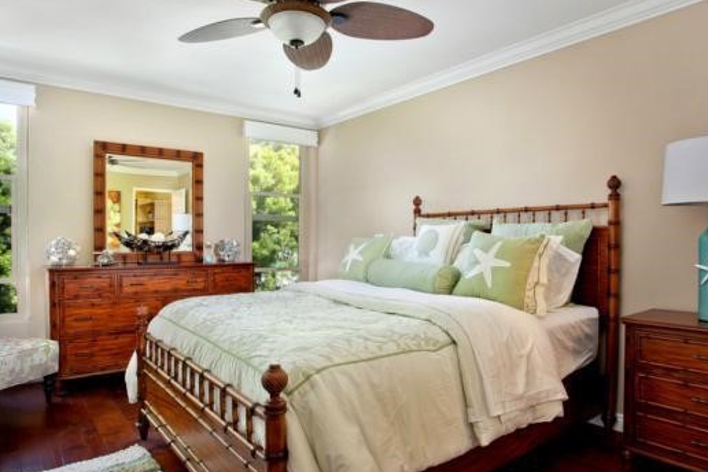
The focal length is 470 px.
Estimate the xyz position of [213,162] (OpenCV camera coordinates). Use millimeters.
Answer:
(-1408, -736, 4701)

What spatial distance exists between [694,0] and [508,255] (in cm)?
168

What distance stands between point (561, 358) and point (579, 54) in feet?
6.30

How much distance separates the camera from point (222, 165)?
476cm

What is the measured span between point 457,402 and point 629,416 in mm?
1117

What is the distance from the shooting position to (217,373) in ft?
6.07

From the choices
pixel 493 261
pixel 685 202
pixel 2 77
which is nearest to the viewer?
pixel 685 202

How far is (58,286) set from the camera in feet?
11.6

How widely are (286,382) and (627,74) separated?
2656mm

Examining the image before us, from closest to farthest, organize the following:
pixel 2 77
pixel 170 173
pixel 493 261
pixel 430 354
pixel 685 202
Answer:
pixel 430 354 → pixel 685 202 → pixel 493 261 → pixel 2 77 → pixel 170 173

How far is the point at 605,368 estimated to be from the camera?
9.02 feet

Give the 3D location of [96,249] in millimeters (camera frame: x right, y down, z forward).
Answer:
(-2214, 112, 4061)

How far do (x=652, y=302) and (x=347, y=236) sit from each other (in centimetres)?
295

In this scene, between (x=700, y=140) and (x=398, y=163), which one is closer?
(x=700, y=140)

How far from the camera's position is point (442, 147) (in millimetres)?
3899

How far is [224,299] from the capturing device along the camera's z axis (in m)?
2.78

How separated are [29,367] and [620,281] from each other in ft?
12.5

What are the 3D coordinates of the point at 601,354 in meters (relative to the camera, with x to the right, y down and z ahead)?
(1.49, 0.71, 2.78)

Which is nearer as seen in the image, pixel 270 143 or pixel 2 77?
pixel 2 77

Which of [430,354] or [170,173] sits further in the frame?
[170,173]

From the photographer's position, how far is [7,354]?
9.88 feet

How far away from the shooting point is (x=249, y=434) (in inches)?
60.5

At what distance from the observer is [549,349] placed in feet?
7.36
